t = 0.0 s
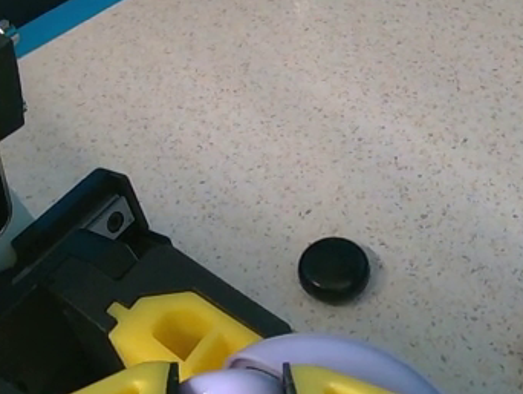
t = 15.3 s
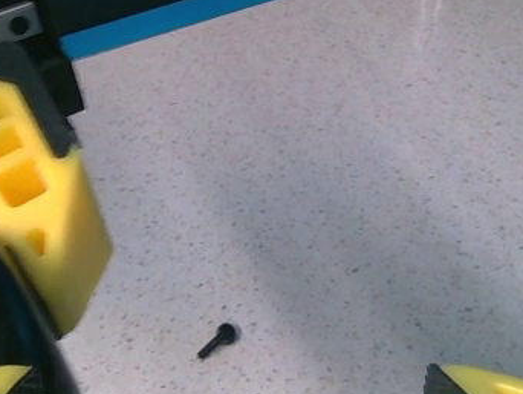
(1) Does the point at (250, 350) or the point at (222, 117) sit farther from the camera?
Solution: the point at (222, 117)
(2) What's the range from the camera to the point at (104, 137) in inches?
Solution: 23.4 inches
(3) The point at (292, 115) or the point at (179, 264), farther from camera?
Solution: the point at (292, 115)
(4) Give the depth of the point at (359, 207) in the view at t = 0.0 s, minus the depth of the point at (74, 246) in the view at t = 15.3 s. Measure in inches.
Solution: 13.2 inches
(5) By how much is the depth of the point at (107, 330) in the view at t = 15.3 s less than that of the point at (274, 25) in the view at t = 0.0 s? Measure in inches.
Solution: 7.0 inches
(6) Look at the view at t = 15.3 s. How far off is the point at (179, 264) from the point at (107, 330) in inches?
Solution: 3.0 inches
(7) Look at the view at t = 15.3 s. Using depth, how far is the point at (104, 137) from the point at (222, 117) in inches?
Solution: 4.7 inches
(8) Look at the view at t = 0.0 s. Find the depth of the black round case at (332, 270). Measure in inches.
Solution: 16.2 inches
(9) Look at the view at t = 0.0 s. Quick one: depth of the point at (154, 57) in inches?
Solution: 24.6 inches
